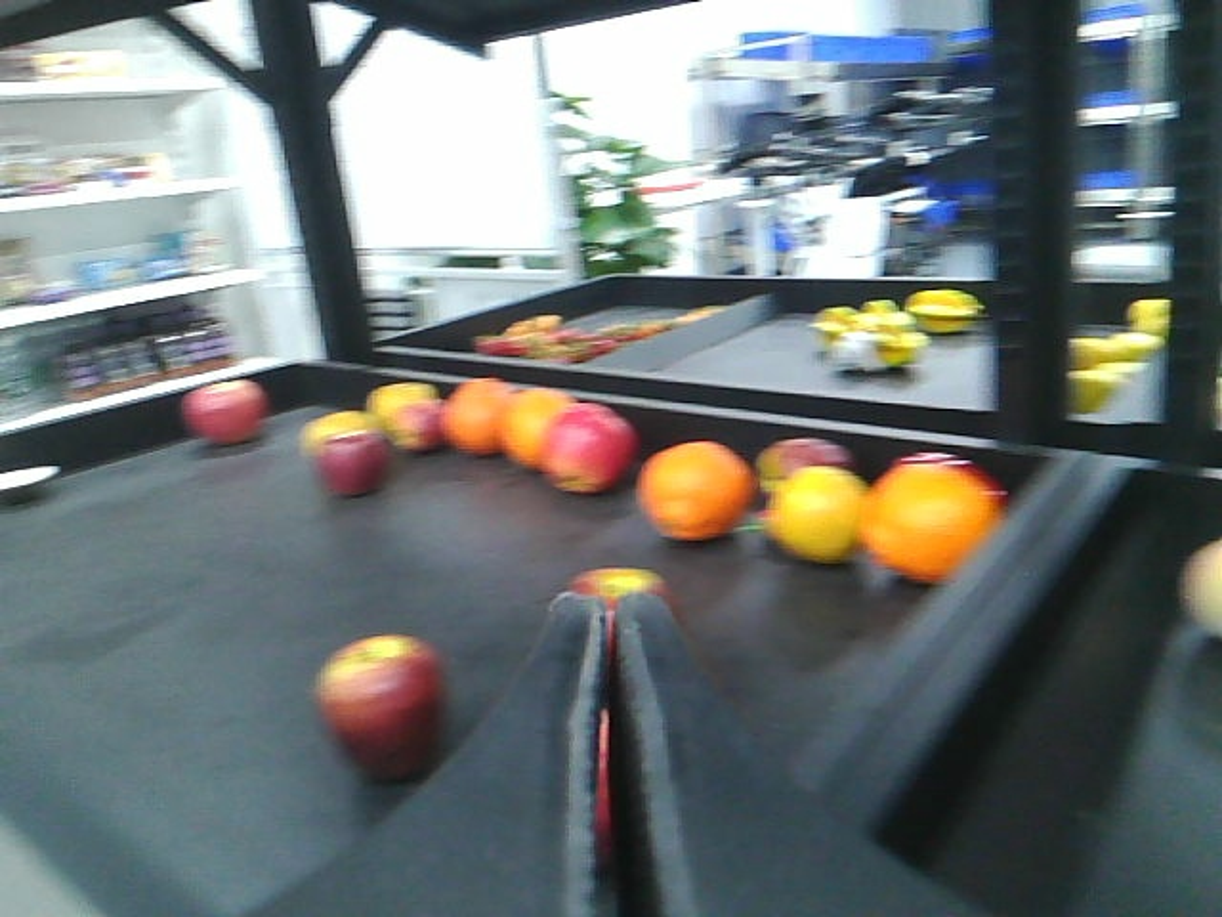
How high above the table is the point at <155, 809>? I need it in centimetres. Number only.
0.0
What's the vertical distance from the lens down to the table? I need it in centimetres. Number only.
36.3
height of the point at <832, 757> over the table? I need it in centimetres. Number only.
6.7
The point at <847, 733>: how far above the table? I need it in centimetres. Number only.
6.8
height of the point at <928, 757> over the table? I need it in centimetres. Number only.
6.7
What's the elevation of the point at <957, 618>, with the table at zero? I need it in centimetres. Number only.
6.5
